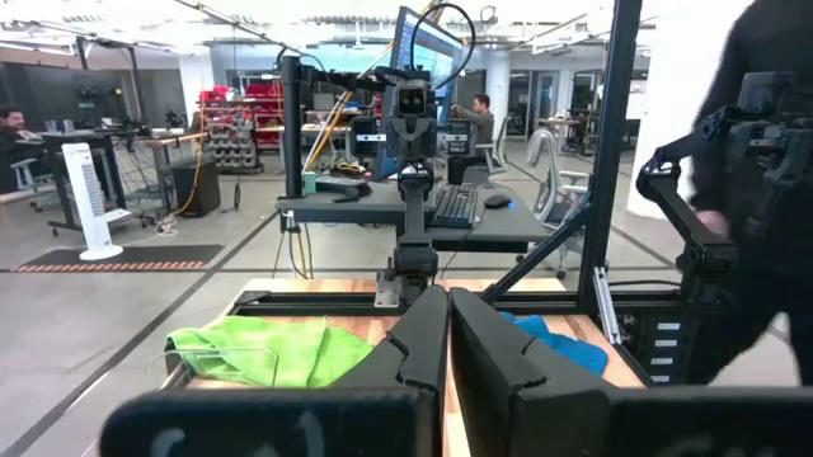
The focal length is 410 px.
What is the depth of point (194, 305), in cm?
239.8
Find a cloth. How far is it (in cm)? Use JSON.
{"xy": [586, 354], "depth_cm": 63.5}
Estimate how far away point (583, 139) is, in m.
4.16
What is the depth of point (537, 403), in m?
0.05
